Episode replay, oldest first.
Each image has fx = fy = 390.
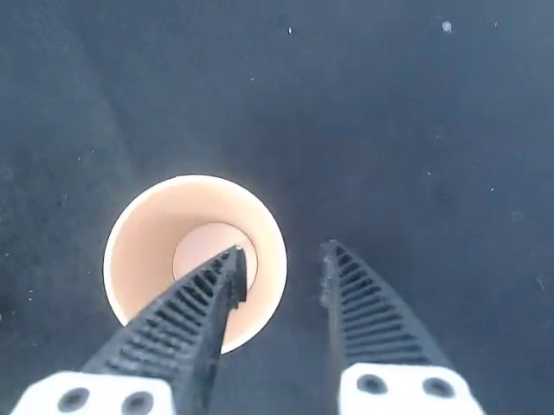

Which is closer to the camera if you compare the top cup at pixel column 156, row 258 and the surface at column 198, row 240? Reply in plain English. Looking at the top cup at pixel column 156, row 258 and the surface at column 198, row 240, the camera sits closer to the top cup at pixel column 156, row 258.
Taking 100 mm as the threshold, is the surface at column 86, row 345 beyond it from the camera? Yep.
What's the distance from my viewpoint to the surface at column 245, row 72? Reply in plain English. The surface at column 245, row 72 appears at a camera distance of 287 mm.
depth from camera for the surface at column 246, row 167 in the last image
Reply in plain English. The camera is separated from the surface at column 246, row 167 in the last image by 280 mm.
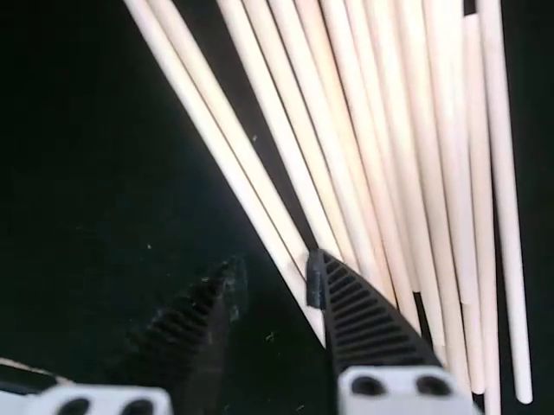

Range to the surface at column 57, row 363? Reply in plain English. In this image, the depth of the surface at column 57, row 363 is roughly 144 mm.
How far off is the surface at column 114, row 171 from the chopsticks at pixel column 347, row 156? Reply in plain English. The actual distance between the chopsticks at pixel column 347, row 156 and the surface at column 114, row 171 is close to 71 mm.
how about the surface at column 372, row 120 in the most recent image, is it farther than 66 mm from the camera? Yep.
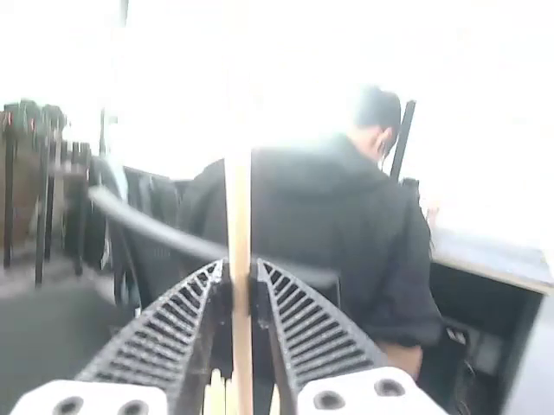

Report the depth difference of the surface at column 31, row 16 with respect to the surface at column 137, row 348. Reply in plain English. Along the viewing axis, the surface at column 31, row 16 lies beyond the surface at column 137, row 348 by 1870 mm.
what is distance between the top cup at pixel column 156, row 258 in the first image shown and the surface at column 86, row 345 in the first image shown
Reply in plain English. A string stretched from the top cup at pixel column 156, row 258 in the first image shown to the surface at column 86, row 345 in the first image shown would measure 89 mm.
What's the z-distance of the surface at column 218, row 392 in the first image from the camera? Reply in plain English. The picture puts the surface at column 218, row 392 in the first image at a depth of 262 mm.
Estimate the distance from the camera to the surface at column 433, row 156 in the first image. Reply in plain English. The surface at column 433, row 156 in the first image appears at a camera distance of 287 mm.
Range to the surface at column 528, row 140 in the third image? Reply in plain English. The camera sees the surface at column 528, row 140 in the third image at a depth of 1458 mm.
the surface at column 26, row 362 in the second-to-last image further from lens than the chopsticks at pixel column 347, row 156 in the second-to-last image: Yep.
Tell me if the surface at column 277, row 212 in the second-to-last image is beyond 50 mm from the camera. Yep.
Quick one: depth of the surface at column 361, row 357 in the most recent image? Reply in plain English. Relative to the camera, the surface at column 361, row 357 in the most recent image sits at a depth of 85 mm.
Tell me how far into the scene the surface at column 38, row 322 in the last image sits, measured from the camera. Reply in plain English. The z-distance from the camera to the surface at column 38, row 322 in the last image is 552 mm.
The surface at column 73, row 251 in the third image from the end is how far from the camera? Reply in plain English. The surface at column 73, row 251 in the third image from the end lies at roughly 268 mm from the camera.
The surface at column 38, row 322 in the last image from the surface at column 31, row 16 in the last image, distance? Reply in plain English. Going straight from the surface at column 38, row 322 in the last image to the surface at column 31, row 16 in the last image covers 1984 mm.
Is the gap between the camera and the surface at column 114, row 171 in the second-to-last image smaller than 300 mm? Yep.
